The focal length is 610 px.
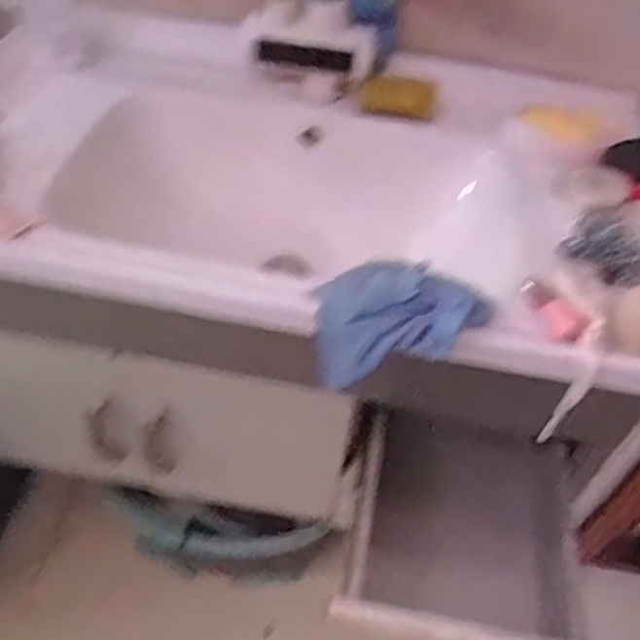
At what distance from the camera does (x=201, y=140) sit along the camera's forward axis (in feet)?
2.495

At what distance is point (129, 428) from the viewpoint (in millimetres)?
727

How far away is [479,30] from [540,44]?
92 millimetres

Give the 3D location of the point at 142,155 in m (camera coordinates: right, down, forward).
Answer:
(-0.218, -0.203, 0.754)

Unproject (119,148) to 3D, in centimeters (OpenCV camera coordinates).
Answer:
(-24.4, -20.8, 74.5)

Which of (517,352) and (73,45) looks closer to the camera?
(517,352)

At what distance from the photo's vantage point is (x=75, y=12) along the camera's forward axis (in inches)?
28.05

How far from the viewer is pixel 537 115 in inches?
27.76

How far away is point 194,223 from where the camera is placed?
2.618ft

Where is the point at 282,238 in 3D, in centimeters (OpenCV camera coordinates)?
(-4.9, -10.6, 80.3)

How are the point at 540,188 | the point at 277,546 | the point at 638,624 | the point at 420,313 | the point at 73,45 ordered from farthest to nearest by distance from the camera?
1. the point at 638,624
2. the point at 277,546
3. the point at 73,45
4. the point at 540,188
5. the point at 420,313

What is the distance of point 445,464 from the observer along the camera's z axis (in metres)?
0.781

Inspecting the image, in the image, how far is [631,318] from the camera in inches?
19.65

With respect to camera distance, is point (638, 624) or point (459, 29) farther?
point (638, 624)

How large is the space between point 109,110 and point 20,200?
0.507ft

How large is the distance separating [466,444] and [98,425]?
17.39 inches

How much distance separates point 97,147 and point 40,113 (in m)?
0.069

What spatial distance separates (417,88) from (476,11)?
0.108m

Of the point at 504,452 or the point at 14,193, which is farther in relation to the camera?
the point at 504,452

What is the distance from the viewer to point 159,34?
729mm

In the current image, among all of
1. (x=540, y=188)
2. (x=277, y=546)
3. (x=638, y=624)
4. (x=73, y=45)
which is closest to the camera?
(x=540, y=188)

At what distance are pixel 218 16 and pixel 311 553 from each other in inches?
31.74

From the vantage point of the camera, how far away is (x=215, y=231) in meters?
0.803
